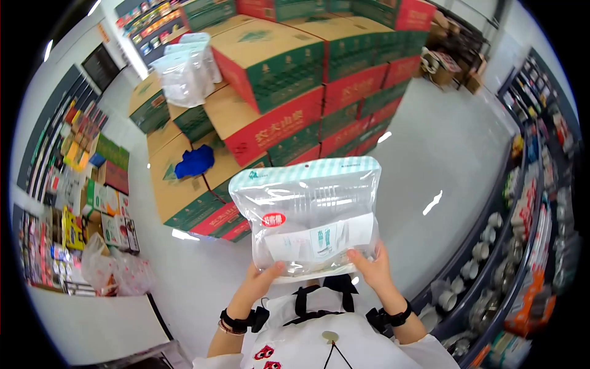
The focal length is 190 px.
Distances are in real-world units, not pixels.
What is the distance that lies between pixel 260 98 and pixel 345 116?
0.510 m

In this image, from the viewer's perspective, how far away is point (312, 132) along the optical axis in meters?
0.812

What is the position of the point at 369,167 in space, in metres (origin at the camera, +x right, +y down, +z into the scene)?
(0.135, -0.040, 0.342)

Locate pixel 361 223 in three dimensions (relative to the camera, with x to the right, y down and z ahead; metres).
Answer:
(0.104, 0.058, 0.301)

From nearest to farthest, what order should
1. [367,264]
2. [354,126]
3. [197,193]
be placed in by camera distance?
1. [367,264]
2. [197,193]
3. [354,126]

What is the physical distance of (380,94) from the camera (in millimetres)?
871

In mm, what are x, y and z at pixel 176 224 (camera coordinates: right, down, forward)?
(-521, 153, 677)

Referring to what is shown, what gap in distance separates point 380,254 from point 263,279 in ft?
0.740

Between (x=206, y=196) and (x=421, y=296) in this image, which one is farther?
(x=421, y=296)

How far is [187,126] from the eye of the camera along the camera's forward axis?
0.646 m

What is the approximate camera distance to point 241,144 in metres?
0.592

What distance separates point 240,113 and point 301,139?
32.4 cm

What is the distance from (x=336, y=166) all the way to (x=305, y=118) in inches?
16.88

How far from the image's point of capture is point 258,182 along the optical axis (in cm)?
32.0

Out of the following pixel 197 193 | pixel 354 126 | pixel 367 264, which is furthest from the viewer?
pixel 354 126

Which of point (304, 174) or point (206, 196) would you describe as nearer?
point (304, 174)

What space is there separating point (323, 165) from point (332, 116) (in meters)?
0.543

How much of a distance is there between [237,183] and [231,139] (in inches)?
11.02

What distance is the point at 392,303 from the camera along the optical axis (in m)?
0.303

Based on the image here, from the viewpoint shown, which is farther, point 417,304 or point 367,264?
point 417,304

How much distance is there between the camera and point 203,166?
678mm

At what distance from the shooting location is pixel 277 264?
32.2 centimetres

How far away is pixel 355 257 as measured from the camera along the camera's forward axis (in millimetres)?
328
